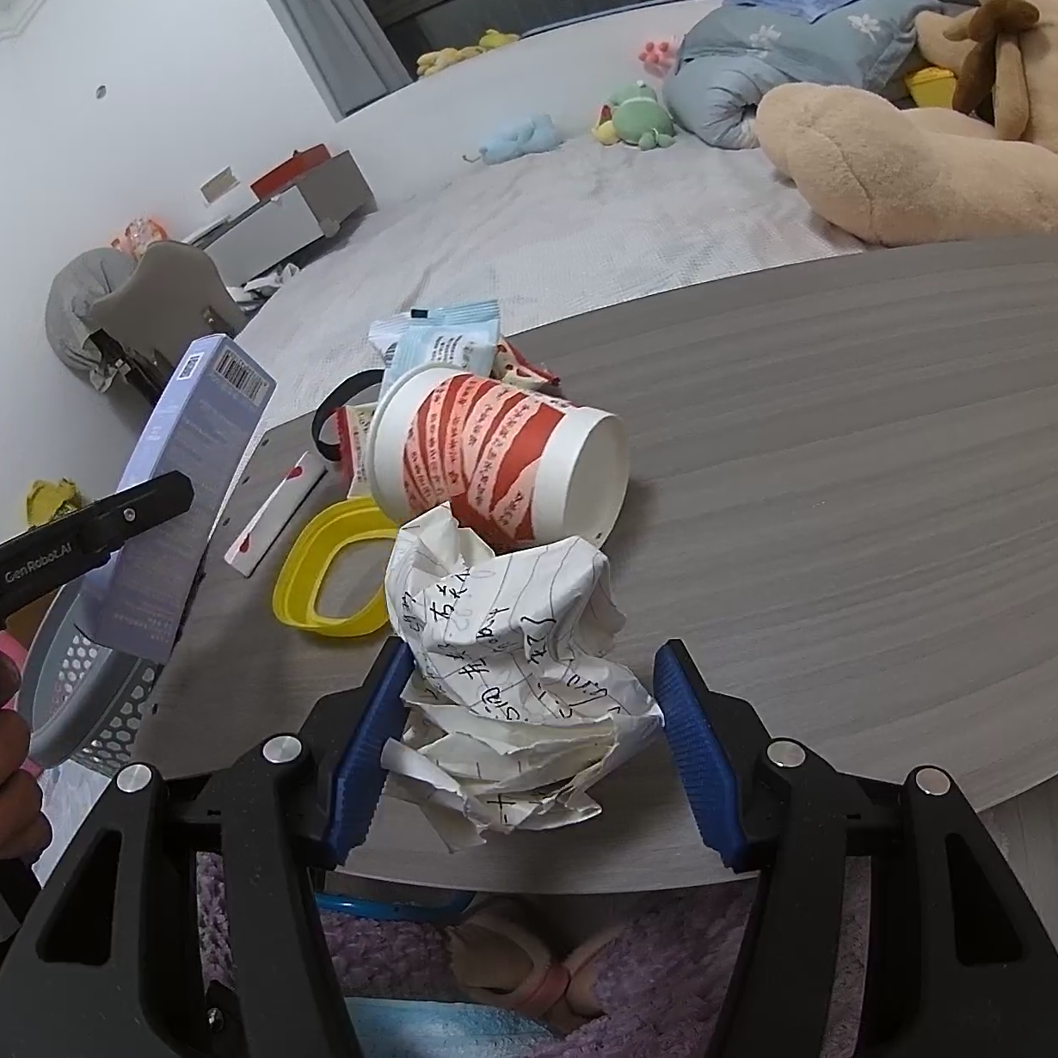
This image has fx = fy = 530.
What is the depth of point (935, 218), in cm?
36.4
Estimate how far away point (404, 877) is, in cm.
13.9
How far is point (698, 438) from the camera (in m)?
0.216
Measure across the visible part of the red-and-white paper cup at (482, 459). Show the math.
Physical span ≈ 9.9 cm
Edge pixels: (370, 432), (624, 493)
Span in the image = √((624 - 370)² + (493 - 432)²) = 261 px
